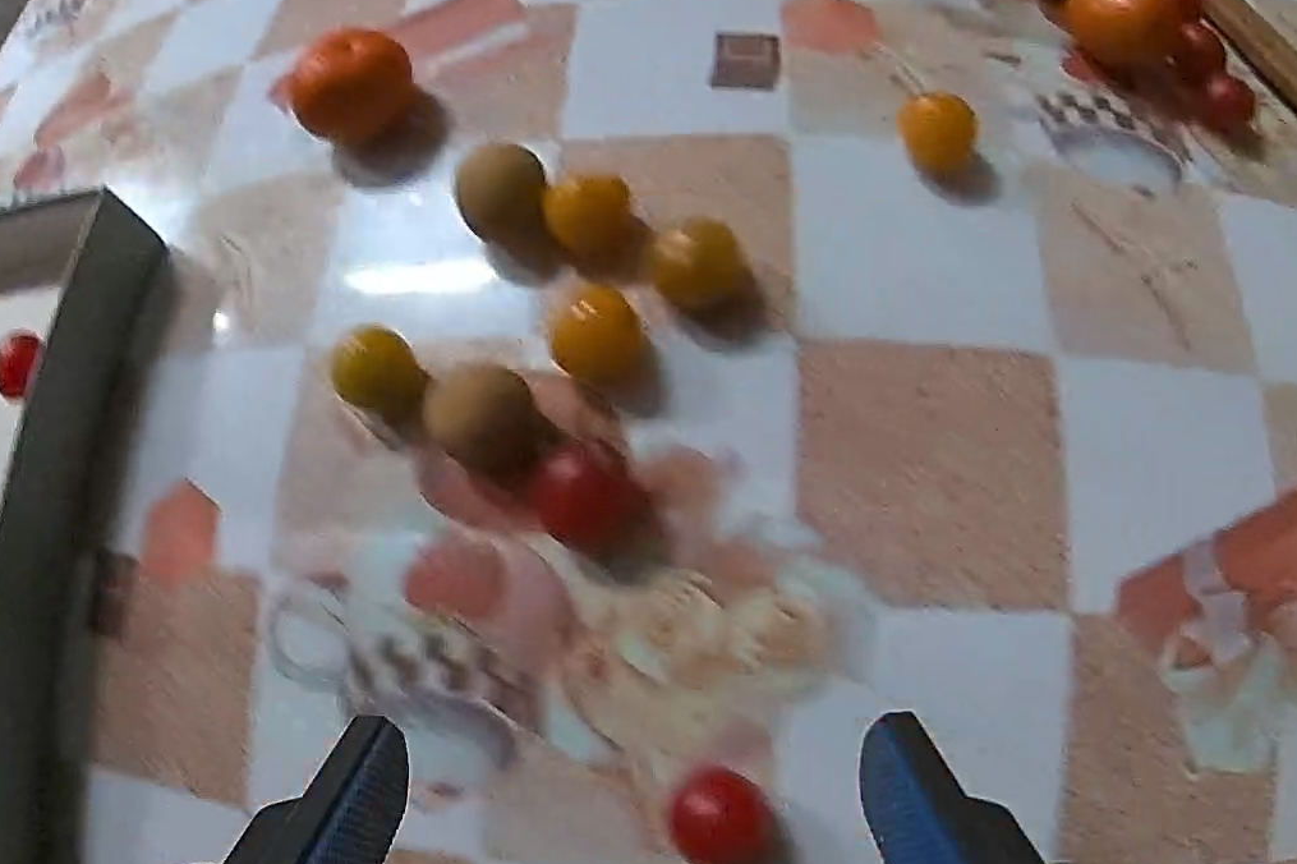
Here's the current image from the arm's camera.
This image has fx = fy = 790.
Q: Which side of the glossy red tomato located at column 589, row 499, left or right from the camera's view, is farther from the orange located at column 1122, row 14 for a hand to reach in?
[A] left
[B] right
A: A
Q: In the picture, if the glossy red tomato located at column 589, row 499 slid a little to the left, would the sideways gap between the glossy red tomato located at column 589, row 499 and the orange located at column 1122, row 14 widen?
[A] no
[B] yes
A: B
